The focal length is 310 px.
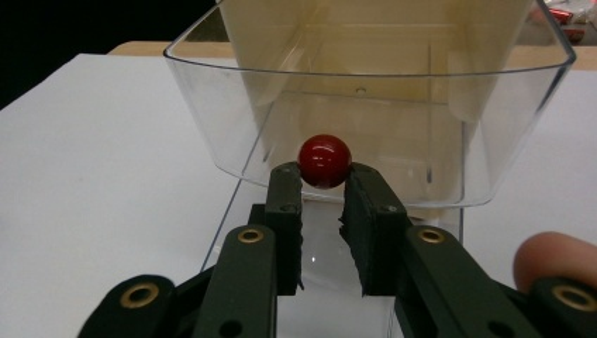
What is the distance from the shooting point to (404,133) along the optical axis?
0.415 feet

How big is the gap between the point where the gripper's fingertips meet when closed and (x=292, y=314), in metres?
0.124

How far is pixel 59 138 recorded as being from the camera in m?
0.375

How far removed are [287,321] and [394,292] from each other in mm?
136

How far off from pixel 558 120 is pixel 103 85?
56.4cm

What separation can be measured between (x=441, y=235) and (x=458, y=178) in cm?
7.5

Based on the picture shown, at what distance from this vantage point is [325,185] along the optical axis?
112 mm

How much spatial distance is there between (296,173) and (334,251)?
0.452 ft

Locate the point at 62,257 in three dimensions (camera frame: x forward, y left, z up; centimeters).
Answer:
(25.7, 19.9, -7.4)

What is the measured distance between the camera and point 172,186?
293 mm

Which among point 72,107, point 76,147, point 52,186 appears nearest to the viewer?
point 52,186

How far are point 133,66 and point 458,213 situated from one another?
1.625 ft

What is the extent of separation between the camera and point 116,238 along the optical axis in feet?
0.857

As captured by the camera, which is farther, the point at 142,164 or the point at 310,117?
the point at 142,164

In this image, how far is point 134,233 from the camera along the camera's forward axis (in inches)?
10.32

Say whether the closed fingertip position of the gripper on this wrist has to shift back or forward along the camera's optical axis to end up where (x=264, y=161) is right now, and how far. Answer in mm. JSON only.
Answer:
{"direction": "forward", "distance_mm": 49}

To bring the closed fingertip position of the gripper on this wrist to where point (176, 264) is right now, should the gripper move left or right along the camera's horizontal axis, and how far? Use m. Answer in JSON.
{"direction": "left", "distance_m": 0.103}

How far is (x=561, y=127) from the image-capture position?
0.276 m

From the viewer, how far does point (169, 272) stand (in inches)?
9.15

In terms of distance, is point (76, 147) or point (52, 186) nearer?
point (52, 186)

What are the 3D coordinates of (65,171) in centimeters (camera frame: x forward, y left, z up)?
(33.1, 25.3, -0.1)

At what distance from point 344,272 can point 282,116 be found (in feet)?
0.426

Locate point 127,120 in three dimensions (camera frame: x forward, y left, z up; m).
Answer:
(0.381, 0.213, 0.062)

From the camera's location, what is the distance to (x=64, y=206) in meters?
0.296

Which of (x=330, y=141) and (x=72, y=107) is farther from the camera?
(x=72, y=107)

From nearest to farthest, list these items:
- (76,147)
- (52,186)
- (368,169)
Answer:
(368,169), (52,186), (76,147)

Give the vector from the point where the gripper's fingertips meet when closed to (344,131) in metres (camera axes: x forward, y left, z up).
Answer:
(0.004, -0.009, 0.023)
